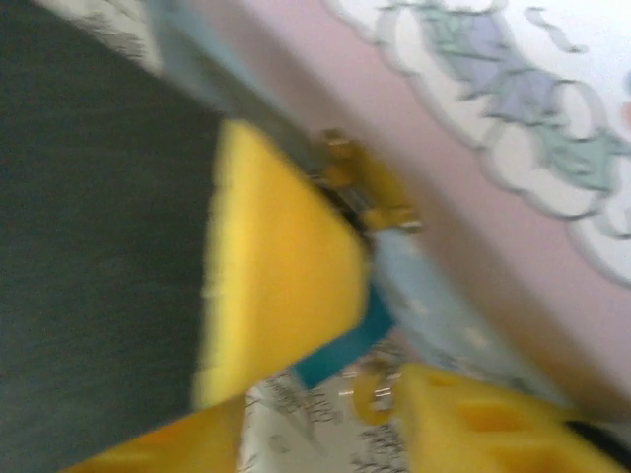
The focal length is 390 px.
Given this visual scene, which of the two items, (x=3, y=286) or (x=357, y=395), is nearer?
(x=3, y=286)

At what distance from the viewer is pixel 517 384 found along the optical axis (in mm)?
74

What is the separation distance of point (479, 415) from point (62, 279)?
72mm

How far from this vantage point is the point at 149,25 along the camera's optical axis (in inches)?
5.79

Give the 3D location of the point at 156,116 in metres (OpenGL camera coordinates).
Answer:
(-0.019, 0.014, -0.044)

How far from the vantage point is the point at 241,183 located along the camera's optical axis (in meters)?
0.048

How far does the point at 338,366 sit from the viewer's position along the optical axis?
7.1 centimetres

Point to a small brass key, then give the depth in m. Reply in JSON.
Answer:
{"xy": [370, 395], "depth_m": 0.123}

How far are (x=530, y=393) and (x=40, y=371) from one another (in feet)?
0.258

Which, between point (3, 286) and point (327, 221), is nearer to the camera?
point (3, 286)

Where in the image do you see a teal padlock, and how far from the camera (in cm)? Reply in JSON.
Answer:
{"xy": [347, 341], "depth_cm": 7.2}

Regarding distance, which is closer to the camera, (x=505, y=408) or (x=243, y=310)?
(x=243, y=310)

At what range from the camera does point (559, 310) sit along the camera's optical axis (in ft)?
0.197

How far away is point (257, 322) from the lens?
1.81 inches

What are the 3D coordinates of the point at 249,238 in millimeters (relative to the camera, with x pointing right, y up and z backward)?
(-8, 0, -47)

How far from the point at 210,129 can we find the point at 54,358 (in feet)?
0.097

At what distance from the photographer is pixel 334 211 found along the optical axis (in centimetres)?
6.7

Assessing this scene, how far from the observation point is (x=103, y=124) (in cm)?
4.2

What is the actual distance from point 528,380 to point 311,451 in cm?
7.7
